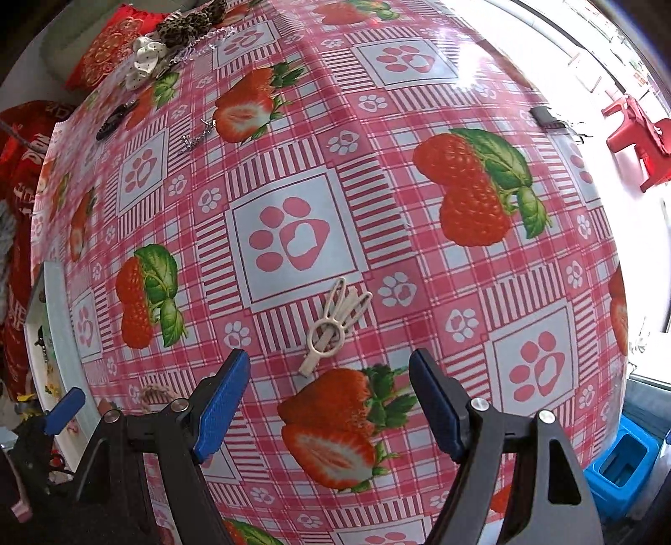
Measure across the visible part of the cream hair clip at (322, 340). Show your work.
Physical size ≈ 5.4 cm
Edges: (301, 375), (355, 288)
Size in the image = √((355 − 301)² + (375 − 288)²) = 102 px
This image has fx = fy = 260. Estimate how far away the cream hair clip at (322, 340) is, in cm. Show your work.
Depth = focal length × physical size ÷ size in the image = 260 × 5.4 ÷ 102 = 13.8 cm
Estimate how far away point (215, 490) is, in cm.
14.9
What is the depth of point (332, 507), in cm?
13.1
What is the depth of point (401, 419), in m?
0.130
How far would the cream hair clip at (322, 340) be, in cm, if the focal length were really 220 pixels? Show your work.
Depth = focal length × physical size ÷ size in the image = 220 × 5.4 ÷ 102 = 11.6 cm
